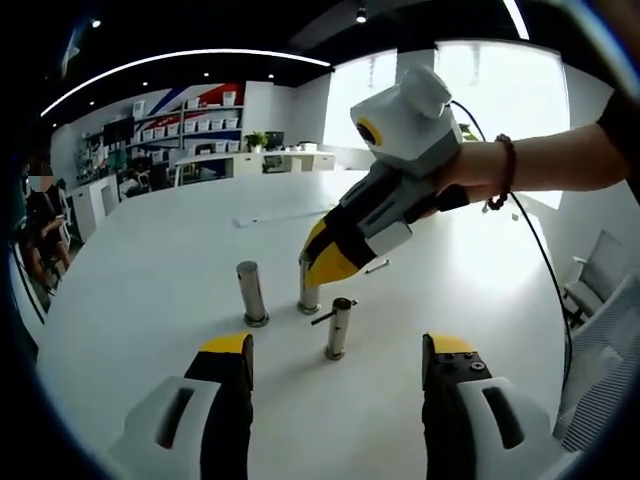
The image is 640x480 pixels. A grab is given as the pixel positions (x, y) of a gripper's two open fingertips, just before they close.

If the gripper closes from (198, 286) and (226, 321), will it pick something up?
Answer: No

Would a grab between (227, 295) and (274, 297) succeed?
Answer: Yes

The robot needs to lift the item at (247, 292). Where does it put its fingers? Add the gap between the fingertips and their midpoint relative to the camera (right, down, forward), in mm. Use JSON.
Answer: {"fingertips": [[237, 317], [261, 273]], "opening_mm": 65, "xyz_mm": [-77, 46, 184]}

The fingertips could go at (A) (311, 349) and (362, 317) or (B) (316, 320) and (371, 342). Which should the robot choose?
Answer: A

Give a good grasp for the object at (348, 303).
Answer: [[316, 355], [354, 309]]

